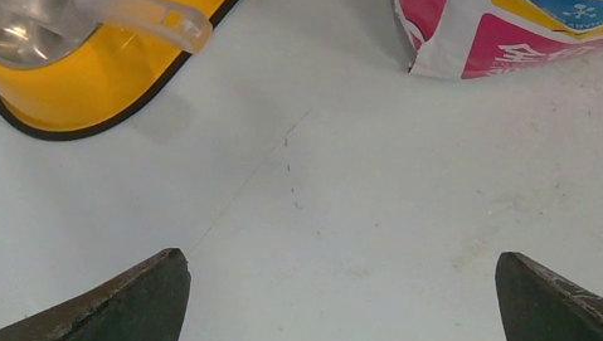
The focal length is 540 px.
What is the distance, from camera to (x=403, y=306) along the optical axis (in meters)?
0.32

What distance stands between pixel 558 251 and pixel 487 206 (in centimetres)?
4.7

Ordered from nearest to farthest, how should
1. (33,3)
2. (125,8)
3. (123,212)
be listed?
(125,8)
(123,212)
(33,3)

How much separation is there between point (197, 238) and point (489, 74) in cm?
22.0

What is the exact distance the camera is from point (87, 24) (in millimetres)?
414

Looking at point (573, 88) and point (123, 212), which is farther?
point (123, 212)

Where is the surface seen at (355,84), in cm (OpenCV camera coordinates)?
(3.8, -5.8, 37.1)

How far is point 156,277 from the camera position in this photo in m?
0.13

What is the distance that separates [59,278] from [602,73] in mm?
395

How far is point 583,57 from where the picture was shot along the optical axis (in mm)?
323

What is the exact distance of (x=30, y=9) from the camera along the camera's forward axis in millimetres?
467

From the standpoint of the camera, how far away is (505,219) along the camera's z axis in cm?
31.0

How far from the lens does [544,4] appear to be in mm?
230

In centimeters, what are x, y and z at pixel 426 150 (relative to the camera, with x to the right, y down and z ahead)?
(8.0, -1.3, 34.0)

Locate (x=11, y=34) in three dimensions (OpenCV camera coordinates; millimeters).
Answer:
(-230, -108, 456)

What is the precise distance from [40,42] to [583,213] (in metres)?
0.42

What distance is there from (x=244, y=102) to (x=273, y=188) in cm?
7.1

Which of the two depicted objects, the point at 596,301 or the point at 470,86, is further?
the point at 470,86

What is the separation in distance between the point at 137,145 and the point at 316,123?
0.14 m

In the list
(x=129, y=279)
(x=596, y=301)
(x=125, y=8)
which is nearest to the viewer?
(x=596, y=301)

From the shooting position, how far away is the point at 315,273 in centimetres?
34.0

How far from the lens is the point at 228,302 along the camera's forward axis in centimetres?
35.5

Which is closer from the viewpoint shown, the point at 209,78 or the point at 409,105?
the point at 409,105
